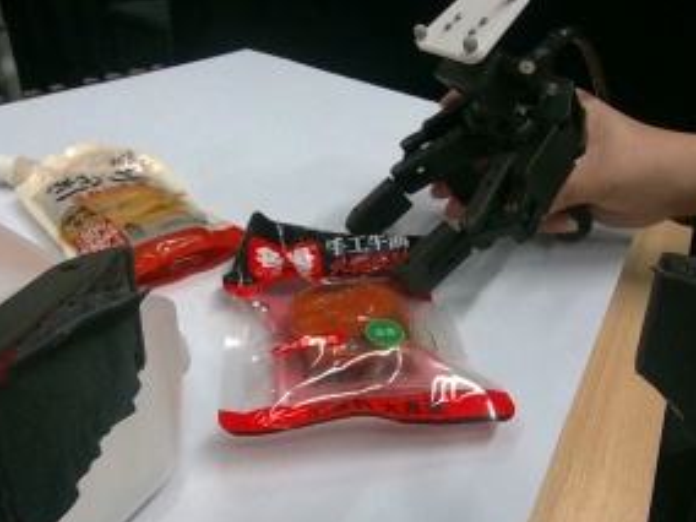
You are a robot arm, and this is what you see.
Find the depth of point <611, 439>.
(A) 0.25 m
(B) 0.46 m
(C) 0.07 m
(D) 0.13 m
-> A
Find the depth of point <229, 251>.
(A) 0.49 m
(B) 0.30 m
-> B
Find the depth of point <540, 94>.
(A) 0.39 m
(B) 0.27 m
-> B
Find the depth of point <89, 155>.
(A) 0.71 m
(B) 0.36 m
-> B
Find the depth of point <484, 474>.
(A) 0.21 m
(B) 0.10 m
(C) 0.05 m
-> A
Find the depth of point <596, 283>.
(A) 0.10 m
(B) 0.22 m
(C) 0.33 m
(D) 0.15 m
-> C
Straight-line distance, point <148, 204> to point <229, 251>?
(A) 0.06 m
(B) 0.03 m
(C) 0.12 m
(D) 0.01 m
-> A
